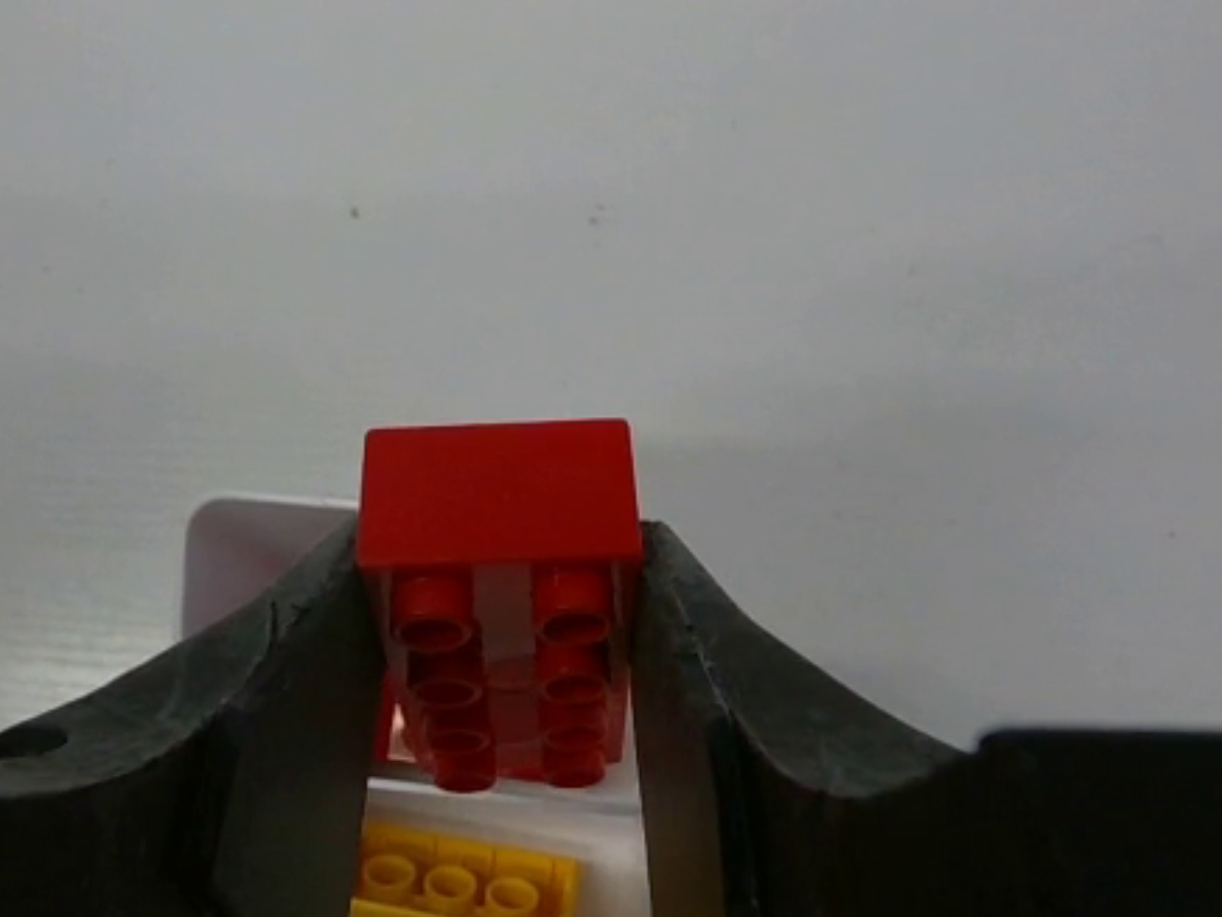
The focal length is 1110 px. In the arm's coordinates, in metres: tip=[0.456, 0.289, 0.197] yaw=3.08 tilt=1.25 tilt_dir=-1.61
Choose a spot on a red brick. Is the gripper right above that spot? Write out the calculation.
Red brick: pixel (503, 489)
Spot straight below the gripper: (507, 548)
Error right in the picture: about 0.003 m
Error up in the picture: about 0.001 m
Picture right, in the arm's axes = (cos(yaw), sin(yaw)) = (cos(3.08), sin(3.08)) = (-0.998, 0.062)
Picture up, in the arm's axes = (-sin(yaw), cos(yaw)) = (-0.062, -0.998)
Move = error right * picture right + error up * picture up = 0.003 * (-0.998, 0.062) + 0.001 * (-0.062, -0.998) = (-0.003, -0.001) m
Target = tip + move = (0.456, 0.289) + (-0.003, -0.001) = (0.453, 0.288) m
Length of the move = sqrt((-0.003)^2 + (-0.001)^2) = 0.003 m
Lined up (within 0.02 m)? 0.003 < 0.02, so yes
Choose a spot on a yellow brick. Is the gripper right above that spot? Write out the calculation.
Yellow brick: pixel (458, 912)
Spot straight below the gripper: (507, 548)
Error right in the picture: about -0.028 m
Error up in the picture: about -0.054 m
Picture right, in the arm's axes = (cos(yaw), sin(yaw)) = (cos(3.08), sin(3.08)) = (-0.998, 0.062)
Picture up, in the arm's axes = (-sin(yaw), cos(yaw)) = (-0.062, -0.998)
Move = error right * picture right + error up * picture up = -0.028 * (-0.998, 0.062) + (-0.054) * (-0.062, -0.998) = (0.031, 0.052) m
Target = tip + move = (0.456, 0.289) + (0.031, 0.052) = (0.487, 0.341) m
Length of the move = sqrt(0.031^2 + 0.052^2) = 0.061 m
Lined up (within 0.02 m)? 0.061 >= 0.02, so no
